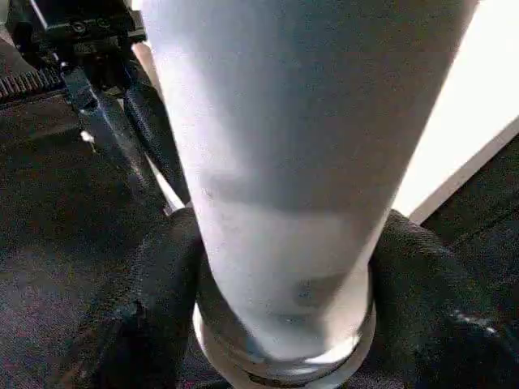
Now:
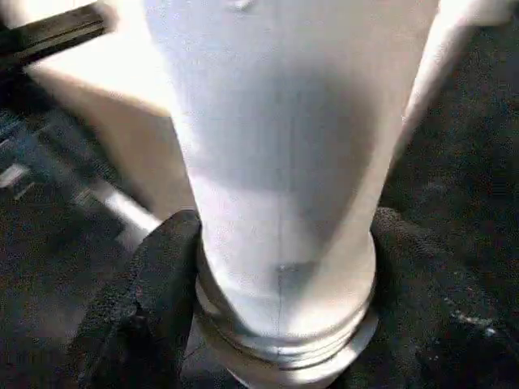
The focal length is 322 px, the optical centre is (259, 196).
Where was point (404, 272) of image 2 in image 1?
on the gripper
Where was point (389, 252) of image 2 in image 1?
on the gripper
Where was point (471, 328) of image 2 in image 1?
on the gripper
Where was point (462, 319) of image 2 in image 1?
on the gripper
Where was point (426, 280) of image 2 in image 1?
on the gripper
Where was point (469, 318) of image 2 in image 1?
on the gripper
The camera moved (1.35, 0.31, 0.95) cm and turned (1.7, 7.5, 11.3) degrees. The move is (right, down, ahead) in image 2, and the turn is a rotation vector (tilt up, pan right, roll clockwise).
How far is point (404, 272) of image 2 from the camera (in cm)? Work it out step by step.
In image 1: it moves with the camera, so can't triangulate
Estimated depth ~ 7.7 cm
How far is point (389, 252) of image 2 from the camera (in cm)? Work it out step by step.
In image 1: it moves with the camera, so can't triangulate
Estimated depth ~ 8.1 cm
